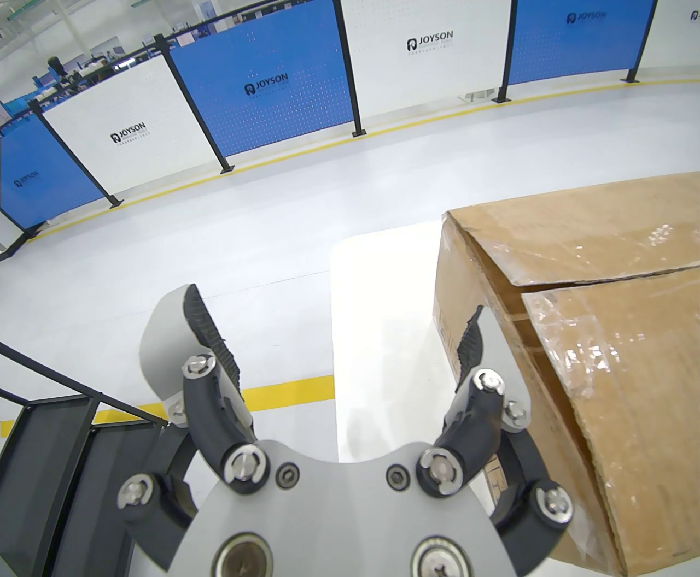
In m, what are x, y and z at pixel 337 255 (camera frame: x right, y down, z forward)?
(-0.004, -0.068, 0.459)

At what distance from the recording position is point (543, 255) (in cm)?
18.0

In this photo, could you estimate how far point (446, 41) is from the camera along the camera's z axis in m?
2.061

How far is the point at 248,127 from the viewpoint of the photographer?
2.465m

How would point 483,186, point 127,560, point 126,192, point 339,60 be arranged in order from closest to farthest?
point 127,560, point 483,186, point 339,60, point 126,192

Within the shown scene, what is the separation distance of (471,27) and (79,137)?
143.00 inches

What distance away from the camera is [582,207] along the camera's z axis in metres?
0.206

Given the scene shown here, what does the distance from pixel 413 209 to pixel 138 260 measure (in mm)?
2032

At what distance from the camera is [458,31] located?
2.007 meters

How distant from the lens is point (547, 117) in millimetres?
2011

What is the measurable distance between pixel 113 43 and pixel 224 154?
8.835 ft

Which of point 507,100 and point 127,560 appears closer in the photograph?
point 127,560

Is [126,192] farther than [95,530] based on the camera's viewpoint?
Yes

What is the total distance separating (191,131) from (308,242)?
6.233ft

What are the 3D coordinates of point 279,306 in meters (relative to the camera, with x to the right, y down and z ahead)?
(-0.313, 0.057, 1.362)

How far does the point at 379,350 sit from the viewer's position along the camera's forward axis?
329 mm

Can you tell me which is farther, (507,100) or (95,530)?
(507,100)

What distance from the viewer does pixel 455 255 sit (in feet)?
0.749

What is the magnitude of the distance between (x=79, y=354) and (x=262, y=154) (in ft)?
7.653

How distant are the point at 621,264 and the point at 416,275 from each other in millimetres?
244

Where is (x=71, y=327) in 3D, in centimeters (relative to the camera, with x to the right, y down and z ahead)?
(-172.7, 20.3, 158.0)

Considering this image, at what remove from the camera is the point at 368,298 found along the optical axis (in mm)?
386

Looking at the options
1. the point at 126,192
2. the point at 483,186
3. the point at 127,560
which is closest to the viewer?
the point at 127,560
